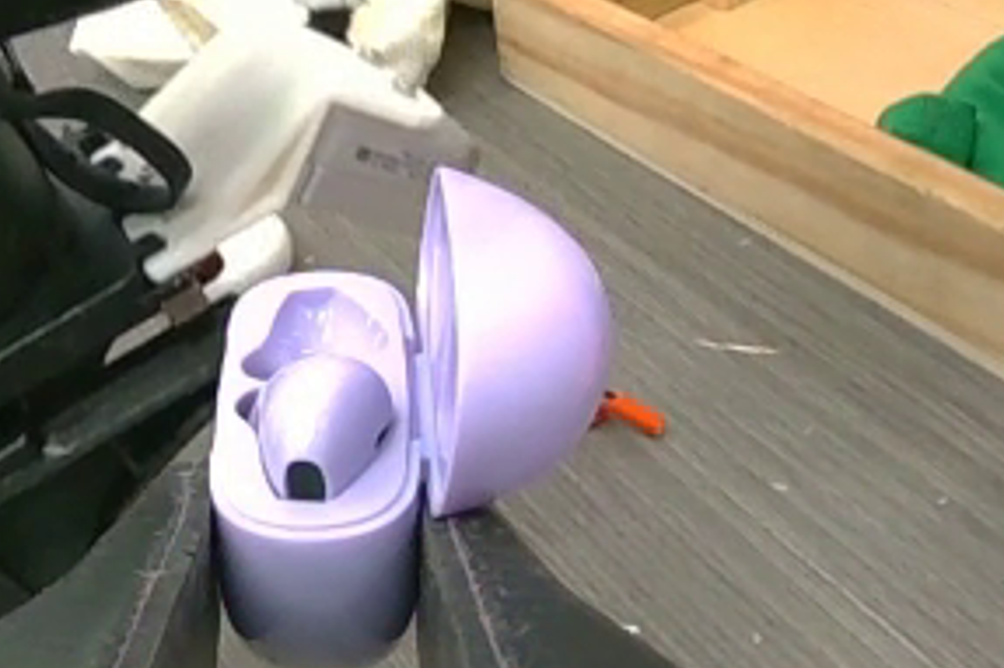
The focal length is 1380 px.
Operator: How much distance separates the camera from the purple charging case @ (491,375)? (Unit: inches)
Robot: 4.8 in
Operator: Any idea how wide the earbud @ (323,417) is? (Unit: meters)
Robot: 0.014 m
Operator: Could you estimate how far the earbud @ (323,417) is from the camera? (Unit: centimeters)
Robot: 12.9 cm
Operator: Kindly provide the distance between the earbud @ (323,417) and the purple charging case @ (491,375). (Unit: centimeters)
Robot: 1.7 cm
